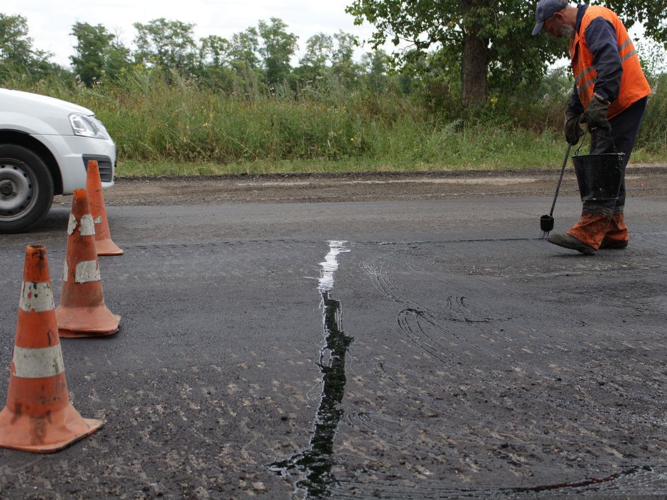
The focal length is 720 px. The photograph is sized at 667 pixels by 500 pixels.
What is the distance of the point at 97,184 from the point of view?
6078mm

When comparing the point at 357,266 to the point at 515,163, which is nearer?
the point at 357,266

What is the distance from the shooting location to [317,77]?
55.2 feet

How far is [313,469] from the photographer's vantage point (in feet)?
7.72

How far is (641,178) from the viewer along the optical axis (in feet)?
39.8

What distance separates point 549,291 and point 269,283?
6.03ft

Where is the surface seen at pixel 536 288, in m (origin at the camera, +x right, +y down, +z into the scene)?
(1.35, 0.25, 4.79)

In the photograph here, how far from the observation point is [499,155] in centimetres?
1423

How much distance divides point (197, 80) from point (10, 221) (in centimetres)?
1038

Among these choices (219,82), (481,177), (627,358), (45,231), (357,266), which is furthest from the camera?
(219,82)

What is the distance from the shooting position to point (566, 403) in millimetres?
2922

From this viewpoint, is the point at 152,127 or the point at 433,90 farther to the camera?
the point at 433,90

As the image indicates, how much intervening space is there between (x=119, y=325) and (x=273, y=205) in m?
4.88

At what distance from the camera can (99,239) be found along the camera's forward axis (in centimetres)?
574

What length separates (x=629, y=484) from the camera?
7.54 ft

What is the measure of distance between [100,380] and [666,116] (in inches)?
633

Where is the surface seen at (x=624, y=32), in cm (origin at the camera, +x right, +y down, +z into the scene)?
(233, -174, 576)

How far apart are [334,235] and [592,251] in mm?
2208

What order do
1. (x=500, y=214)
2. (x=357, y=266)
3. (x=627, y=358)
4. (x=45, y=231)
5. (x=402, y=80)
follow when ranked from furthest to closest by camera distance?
(x=402, y=80)
(x=500, y=214)
(x=45, y=231)
(x=357, y=266)
(x=627, y=358)

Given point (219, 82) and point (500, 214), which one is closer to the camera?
point (500, 214)

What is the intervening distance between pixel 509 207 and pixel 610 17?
3.19 metres

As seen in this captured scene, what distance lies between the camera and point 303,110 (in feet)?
47.0

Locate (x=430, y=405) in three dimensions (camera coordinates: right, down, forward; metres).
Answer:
(0.38, 0.62, 2.86)
